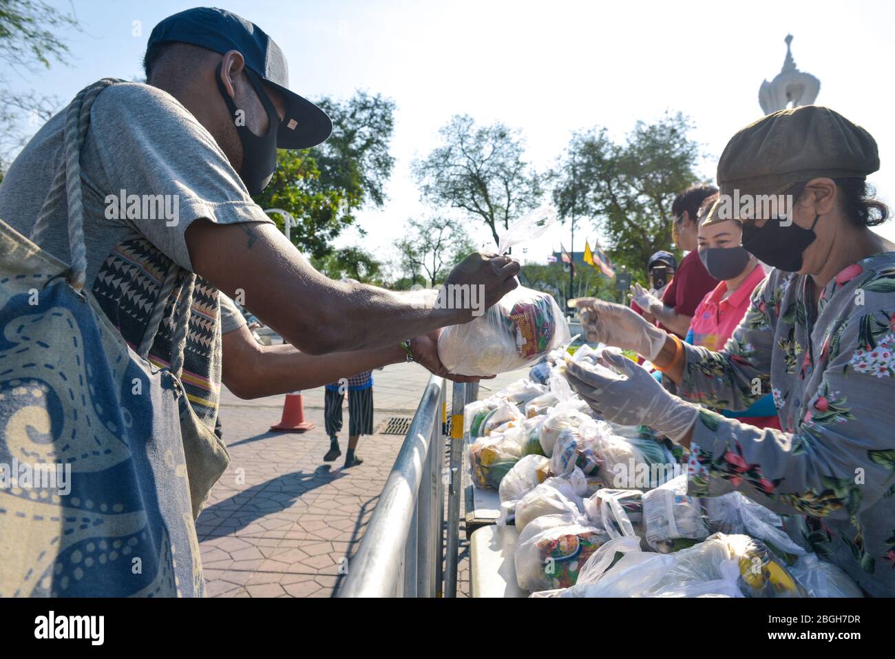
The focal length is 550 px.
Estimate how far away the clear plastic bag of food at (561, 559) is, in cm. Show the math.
Opposite edges: (515, 553), (608, 539)
Real span ≈ 35.4 cm
Apparent span = √((608 - 515)² + (553 - 539)²) = 94 px
Depth = focal length · real span / apparent span = 550 · 35.4 / 94 = 207.1 cm
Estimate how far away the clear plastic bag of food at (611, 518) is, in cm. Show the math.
Opposite edges: (584, 510), (642, 510)
Real span ≈ 22.9 cm
Apparent span = 642 - 584 = 58 px
Depth = focal length · real span / apparent span = 550 · 22.9 / 58 = 217.2 cm
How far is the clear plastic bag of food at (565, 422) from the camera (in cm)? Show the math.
Opposite edges: (540, 445), (586, 407)
Real span ≈ 33.8 cm
Apparent span = √((586 - 540)² + (445 - 407)²) = 60 px
Depth = focal length · real span / apparent span = 550 · 33.8 / 60 = 309.8 cm
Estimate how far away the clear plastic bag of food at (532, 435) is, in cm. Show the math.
Opposite edges: (534, 416), (535, 454)
Real span ≈ 22.8 cm
Apparent span = √((535 - 534)² + (454 - 416)²) = 38 px
Depth = focal length · real span / apparent span = 550 · 22.8 / 38 = 330.0 cm
